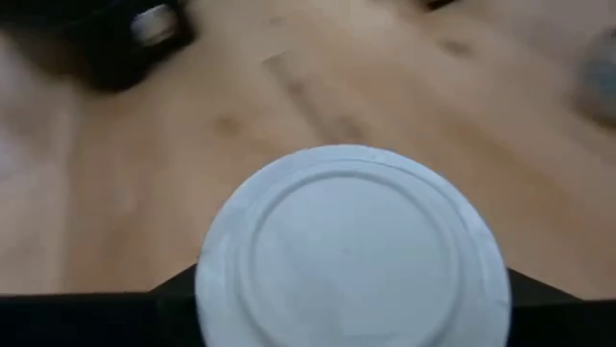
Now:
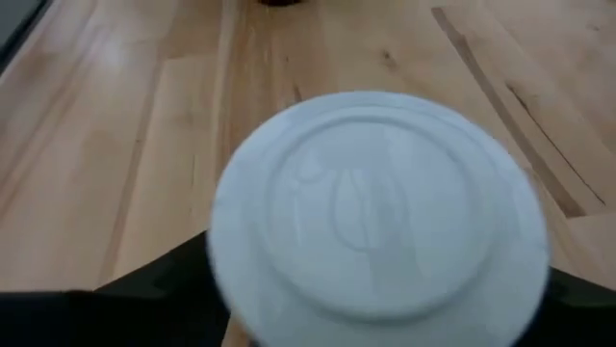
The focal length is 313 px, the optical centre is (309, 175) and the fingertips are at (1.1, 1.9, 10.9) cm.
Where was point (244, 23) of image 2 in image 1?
[82, 126]
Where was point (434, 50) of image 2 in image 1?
[271, 104]
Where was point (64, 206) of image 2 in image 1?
out of view
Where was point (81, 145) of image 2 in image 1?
out of view
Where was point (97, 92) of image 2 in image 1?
out of view
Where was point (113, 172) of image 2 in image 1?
out of view
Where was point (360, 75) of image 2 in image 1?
[201, 150]
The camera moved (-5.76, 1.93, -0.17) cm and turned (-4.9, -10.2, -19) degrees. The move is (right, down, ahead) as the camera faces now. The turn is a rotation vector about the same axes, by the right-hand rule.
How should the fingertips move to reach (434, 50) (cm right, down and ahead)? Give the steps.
Match in image 1: (271, 104)
Lens distortion: small
Without the rotation = (271, 104) rotated by (4.9, 10.2, 19) degrees = (356, 76)
Disparity in x = 356 - 434 = -78 px
Pixels from centre = 356 - 309 = 47 px
Depth = (focal length * move right - pixels from centre * move ahead) / disparity = (313 * (-5.76) - 47 * (-0.17)) / (-78) = (-1802.88 - (-7.99)) / (-78) = -1794.89 / (-78) = 23.0 cm
Right of the camera = (x - centre x) * depth / focal length = (434 - 309) * 23.0 / 313 = 9.2 cm
Down from the camera = (y - centre y) * depth / focal length = (50 - 175) * 23.0 / 313 = -9.2 cm
From the fingertips = (right, down, depth) - fingertips = (9.2, -9.2, 23.0) - (1.1, 1.9, 10.9) = (8.1, -11.1, 12.1) cm
Would the fingertips close on that exact spot? no
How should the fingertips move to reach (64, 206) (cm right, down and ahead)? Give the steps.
Match in image 1: out of view, so can't triangulate
Depth ~ 17.7 cm
Right of the camera ~ -14.0 cm
Down from the camera ~ 1.8 cm
From the fingertips = (right, down, depth) - fingertips = (-14.0, 1.8, 17.7) - (1.1, 1.9, 10.9) = (-15.1, -0.1, 6.8) cm
Would the fingertips close on that exact spot? no
